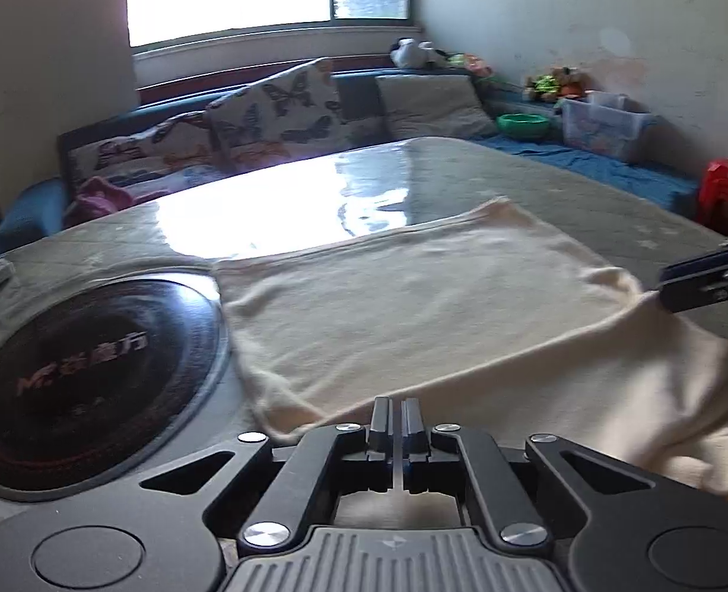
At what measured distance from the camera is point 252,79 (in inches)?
84.86

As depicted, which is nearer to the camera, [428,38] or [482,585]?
[482,585]

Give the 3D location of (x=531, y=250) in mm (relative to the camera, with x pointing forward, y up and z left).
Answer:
(348, 38, -139)

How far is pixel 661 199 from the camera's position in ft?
4.367

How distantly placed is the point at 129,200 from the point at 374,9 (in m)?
2.392

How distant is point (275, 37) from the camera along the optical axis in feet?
7.863

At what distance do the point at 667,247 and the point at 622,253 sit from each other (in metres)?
0.066

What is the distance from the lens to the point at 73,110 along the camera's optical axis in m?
1.487

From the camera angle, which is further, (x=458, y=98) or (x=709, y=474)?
(x=458, y=98)

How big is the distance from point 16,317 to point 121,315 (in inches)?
5.30

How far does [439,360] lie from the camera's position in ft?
0.791

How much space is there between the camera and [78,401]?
23.4cm

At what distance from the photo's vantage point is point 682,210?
1364 millimetres

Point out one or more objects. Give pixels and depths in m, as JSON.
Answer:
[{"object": "black round induction hob", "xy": [91, 370], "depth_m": 0.259}, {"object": "cream garment", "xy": [423, 299], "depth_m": 0.295}]

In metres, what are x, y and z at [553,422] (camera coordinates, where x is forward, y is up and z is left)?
(0.189, -0.060, -0.089)

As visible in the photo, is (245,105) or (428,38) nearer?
(245,105)

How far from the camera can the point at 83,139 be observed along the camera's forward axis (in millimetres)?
1485

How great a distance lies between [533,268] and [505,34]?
2628mm
